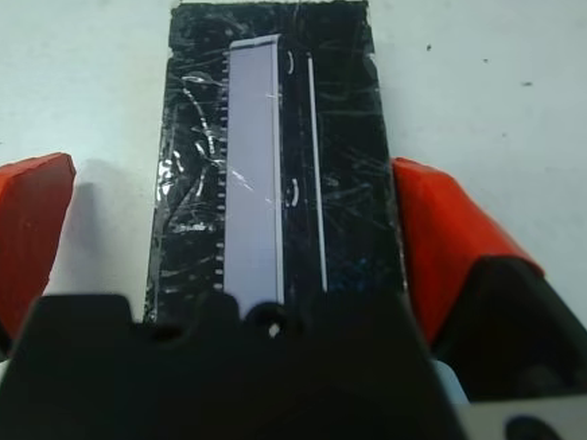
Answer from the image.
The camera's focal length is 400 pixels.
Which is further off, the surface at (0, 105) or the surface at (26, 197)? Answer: The surface at (0, 105)
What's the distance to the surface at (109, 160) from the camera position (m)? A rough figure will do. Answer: 0.13 metres
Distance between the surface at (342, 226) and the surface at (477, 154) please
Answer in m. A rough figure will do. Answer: 0.07 metres
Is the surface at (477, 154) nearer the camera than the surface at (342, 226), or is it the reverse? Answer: The surface at (342, 226)
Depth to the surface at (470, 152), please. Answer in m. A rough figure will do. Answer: 0.14 metres
